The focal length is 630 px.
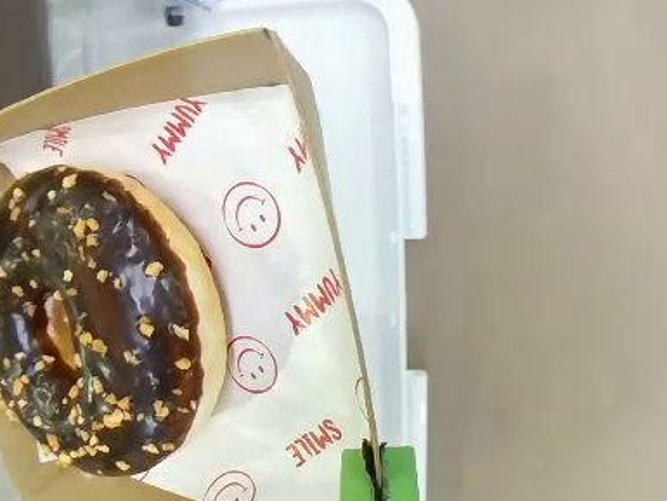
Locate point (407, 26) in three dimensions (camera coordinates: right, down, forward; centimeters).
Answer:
(4.8, -14.6, 39.0)

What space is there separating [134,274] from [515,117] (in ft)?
1.13

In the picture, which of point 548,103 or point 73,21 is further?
point 548,103

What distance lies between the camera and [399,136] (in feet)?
1.34

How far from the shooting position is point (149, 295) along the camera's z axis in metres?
0.14

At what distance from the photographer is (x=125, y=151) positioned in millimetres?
159

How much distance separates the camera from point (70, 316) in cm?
15.0

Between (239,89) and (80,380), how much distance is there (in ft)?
0.28

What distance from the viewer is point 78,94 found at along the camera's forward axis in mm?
148

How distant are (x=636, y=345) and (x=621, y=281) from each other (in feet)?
0.18

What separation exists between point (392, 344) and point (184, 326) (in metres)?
0.33

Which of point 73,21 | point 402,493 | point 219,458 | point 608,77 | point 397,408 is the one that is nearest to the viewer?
point 402,493

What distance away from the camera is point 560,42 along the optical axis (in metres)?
0.41

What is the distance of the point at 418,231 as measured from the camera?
0.42 meters

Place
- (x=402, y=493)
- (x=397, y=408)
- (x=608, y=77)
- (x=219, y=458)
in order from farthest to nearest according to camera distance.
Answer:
(x=397, y=408), (x=608, y=77), (x=219, y=458), (x=402, y=493)

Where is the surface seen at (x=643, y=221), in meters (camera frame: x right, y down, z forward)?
(0.231, -0.025, 0.429)

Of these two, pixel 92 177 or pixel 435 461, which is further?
pixel 435 461

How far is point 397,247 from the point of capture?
0.43 m

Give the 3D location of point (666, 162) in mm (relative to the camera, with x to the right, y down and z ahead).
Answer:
(245, -69, 417)

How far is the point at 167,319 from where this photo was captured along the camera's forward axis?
0.471 feet

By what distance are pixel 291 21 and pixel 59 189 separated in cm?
29.7

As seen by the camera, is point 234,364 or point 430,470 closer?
point 234,364

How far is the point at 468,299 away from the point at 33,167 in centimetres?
34.6
